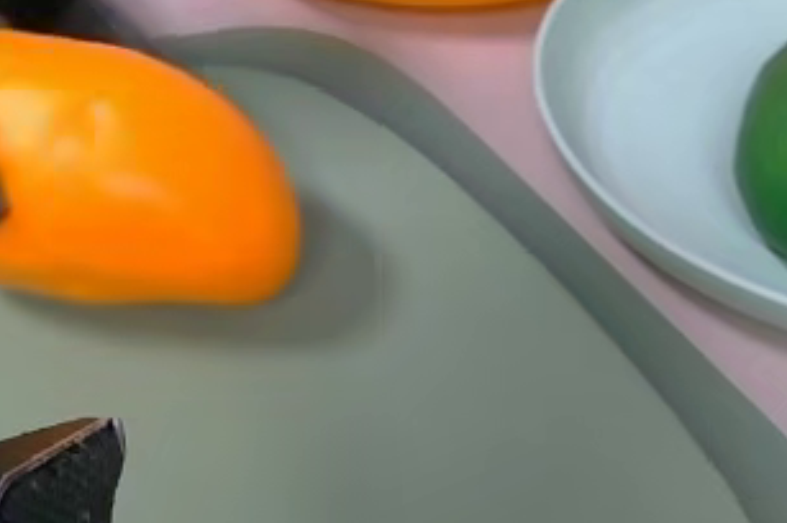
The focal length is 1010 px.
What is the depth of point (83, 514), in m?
0.092
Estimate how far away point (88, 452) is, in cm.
9.3
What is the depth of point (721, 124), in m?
0.306
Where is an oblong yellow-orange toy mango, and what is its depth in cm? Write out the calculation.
Pixel: (144, 190)
Edge pixels: (72, 298), (112, 47)
Size in the image = √((112 - 72)² + (298 - 47)²) = 254 px
Actual size ≈ 6.1 cm
Distance from the camera = focal length × actual size / size in the image = 1010 × 6.1 / 254 = 24.3 cm
